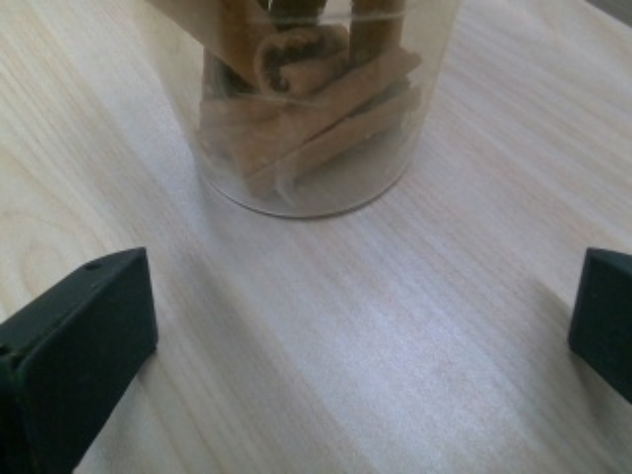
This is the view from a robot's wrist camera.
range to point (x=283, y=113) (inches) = 3.4
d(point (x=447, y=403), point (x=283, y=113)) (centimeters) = 6.9
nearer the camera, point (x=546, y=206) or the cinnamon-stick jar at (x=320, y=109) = cinnamon-stick jar at (x=320, y=109)
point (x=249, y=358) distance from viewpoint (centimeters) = 9.5
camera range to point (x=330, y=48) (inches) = 3.0
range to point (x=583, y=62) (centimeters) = 13.5
